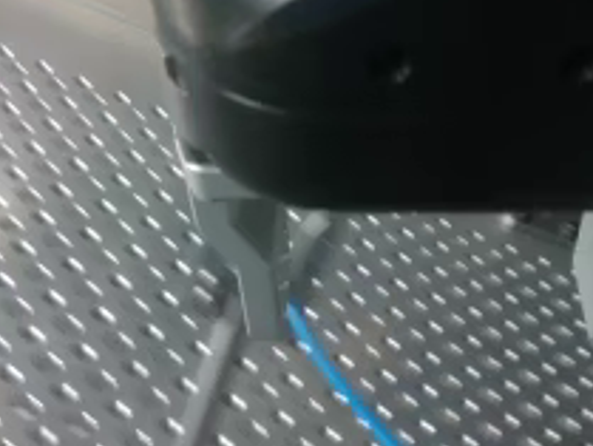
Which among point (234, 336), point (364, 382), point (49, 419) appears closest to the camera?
point (234, 336)

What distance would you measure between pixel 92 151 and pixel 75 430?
0.15m

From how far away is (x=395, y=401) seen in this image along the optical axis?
0.37 m

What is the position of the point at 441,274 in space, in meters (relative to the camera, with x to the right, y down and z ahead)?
(0.074, 0.026, 0.435)

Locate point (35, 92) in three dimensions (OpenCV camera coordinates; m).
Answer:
(-0.127, -0.063, 0.441)

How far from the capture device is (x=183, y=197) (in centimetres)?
41.9

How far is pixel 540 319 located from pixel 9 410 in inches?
10.09

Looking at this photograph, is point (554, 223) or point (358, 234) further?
point (554, 223)

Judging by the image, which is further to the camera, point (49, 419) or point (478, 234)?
point (478, 234)

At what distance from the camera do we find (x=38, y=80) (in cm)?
44.8

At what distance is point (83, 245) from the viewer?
37.9cm

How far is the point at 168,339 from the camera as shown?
35.5cm

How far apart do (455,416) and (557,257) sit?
0.14m

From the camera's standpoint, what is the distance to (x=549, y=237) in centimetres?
48.2

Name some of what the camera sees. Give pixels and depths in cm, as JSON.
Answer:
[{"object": "thin upright post", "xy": [200, 410], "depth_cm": 26.3}]

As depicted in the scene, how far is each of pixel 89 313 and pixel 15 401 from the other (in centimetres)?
4.9

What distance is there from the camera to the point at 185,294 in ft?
1.23

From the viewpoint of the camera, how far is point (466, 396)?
1.244 ft
